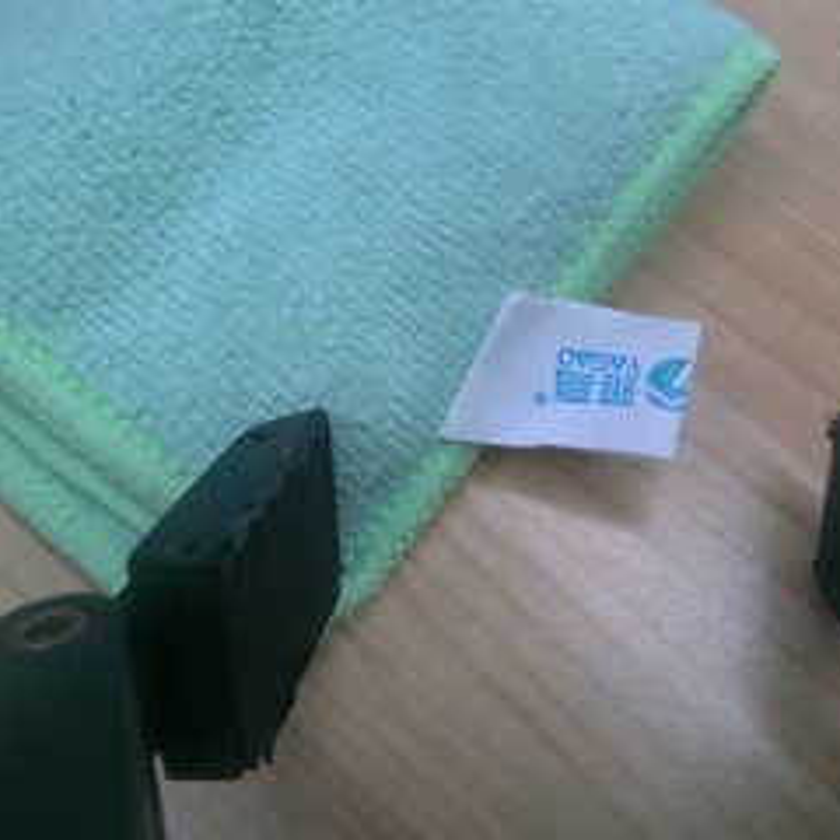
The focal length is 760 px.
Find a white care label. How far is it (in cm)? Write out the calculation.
Location: (582, 369)
Edges: (475, 364), (685, 400)
Size in the image = √((685 - 475)² + (400 - 364)²) = 213 px
Real size ≈ 3.1 cm
Distance from the camera = focal length · real size / size in the image = 760 · 3.1 / 213 = 11.1 cm
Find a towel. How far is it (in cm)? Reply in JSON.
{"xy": [166, 218], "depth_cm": 12.1}
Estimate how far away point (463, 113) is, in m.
0.107
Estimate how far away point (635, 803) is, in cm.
9.4
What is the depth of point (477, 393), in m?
0.111
